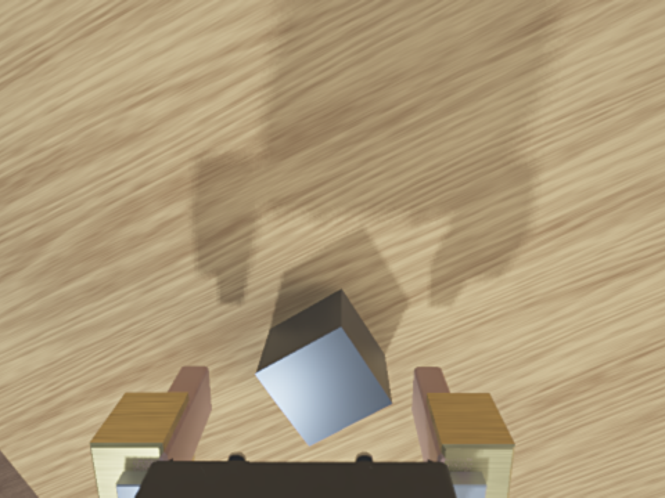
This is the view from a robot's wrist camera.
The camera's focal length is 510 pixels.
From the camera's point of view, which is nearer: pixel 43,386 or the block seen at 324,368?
The block seen at 324,368
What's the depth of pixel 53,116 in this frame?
~0.201 metres
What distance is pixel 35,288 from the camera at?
~0.223 metres
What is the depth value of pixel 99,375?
~0.235 metres
